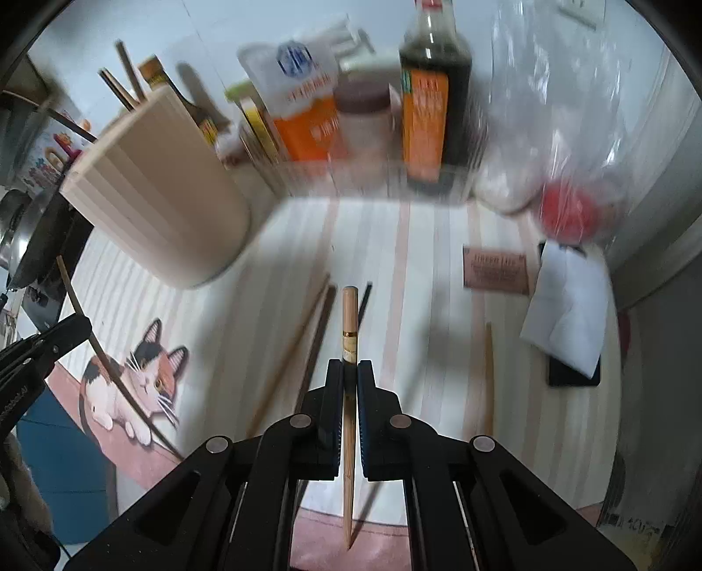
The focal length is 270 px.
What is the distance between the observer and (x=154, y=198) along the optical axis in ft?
0.58

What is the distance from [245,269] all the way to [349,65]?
27.9 centimetres

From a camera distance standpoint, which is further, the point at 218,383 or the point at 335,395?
the point at 218,383

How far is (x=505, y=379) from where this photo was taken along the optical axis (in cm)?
20.5

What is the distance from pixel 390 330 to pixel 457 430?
10.8 cm

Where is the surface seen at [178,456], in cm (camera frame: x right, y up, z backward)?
(-19.0, -17.6, -21.5)

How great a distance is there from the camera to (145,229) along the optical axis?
0.630 feet

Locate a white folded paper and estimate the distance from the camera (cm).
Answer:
(571, 303), 20.6 cm

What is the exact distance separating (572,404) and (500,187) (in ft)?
0.74

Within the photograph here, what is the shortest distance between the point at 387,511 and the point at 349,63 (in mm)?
471

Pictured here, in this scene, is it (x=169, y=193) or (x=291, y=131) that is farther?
(x=291, y=131)

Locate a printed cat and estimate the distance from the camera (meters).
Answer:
[136, 374], 0.260 meters

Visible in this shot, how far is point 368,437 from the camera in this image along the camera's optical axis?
0.07 metres

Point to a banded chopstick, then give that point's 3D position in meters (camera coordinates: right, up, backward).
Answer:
(349, 316), at (-0.001, -0.009, -0.123)

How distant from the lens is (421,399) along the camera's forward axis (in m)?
0.21

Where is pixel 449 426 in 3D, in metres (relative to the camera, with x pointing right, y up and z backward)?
(0.082, -0.110, -0.199)

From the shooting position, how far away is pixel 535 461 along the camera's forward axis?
0.17 meters

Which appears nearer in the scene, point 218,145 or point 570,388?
point 570,388

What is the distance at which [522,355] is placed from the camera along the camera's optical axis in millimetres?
210

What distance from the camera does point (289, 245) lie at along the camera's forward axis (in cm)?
29.4
